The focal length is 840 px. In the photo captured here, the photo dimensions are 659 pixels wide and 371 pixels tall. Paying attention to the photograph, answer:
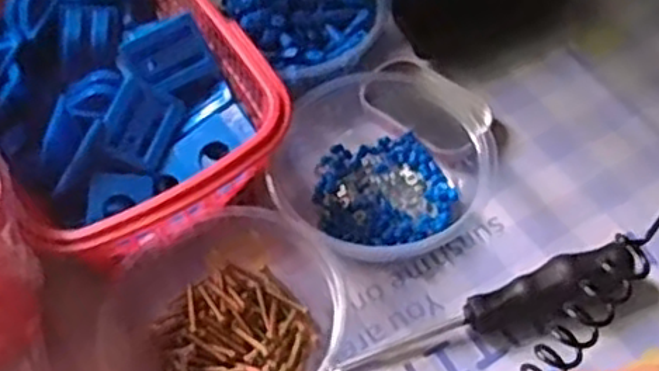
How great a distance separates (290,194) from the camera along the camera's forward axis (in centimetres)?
48.6

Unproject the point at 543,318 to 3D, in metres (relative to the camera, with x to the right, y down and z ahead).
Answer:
(0.105, 0.065, 0.412)

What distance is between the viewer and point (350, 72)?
0.500 metres

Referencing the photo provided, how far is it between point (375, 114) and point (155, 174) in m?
0.135

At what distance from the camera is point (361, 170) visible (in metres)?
0.476

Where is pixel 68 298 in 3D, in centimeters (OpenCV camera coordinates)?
(-13.1, 5.7, 42.5)

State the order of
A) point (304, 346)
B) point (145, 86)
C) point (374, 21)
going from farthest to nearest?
point (374, 21), point (145, 86), point (304, 346)

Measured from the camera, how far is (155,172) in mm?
453

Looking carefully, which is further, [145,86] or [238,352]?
[145,86]

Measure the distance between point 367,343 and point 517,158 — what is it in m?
0.142

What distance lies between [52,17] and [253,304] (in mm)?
212

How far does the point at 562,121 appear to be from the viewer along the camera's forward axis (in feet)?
1.619

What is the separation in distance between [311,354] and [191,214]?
0.304 feet

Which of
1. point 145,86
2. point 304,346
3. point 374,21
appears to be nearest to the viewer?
point 304,346

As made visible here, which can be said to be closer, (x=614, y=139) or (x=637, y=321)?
(x=637, y=321)

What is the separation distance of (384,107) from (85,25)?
7.11 inches

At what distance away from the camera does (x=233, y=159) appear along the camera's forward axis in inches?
16.59

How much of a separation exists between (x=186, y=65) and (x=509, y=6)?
0.207m

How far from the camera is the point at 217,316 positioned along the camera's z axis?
1.392 feet

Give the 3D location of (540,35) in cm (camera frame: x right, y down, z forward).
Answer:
(13.1, -9.3, 52.3)

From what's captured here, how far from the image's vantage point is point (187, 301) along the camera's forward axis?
430 millimetres

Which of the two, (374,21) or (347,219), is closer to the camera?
(347,219)

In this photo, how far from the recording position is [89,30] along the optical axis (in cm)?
49.2
